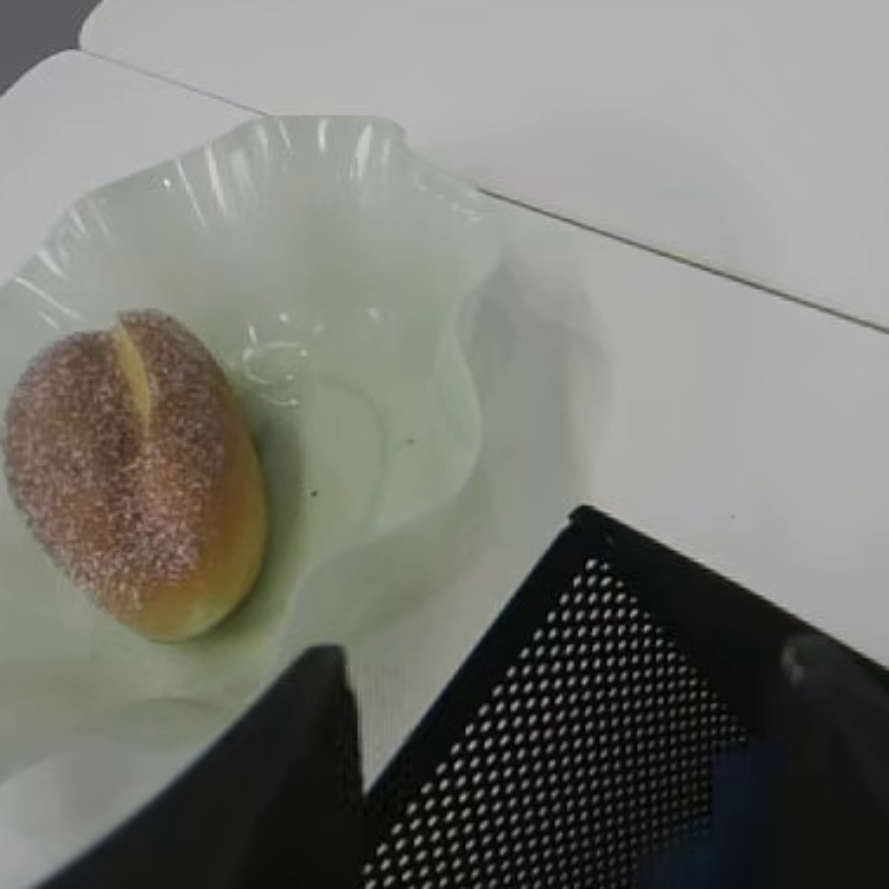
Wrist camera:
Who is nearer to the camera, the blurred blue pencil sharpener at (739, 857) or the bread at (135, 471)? the blurred blue pencil sharpener
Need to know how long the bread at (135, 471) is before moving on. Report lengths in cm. 9.4 cm
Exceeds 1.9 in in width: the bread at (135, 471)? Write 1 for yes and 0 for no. 1
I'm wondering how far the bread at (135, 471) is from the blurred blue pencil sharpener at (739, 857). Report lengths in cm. 18.6 cm
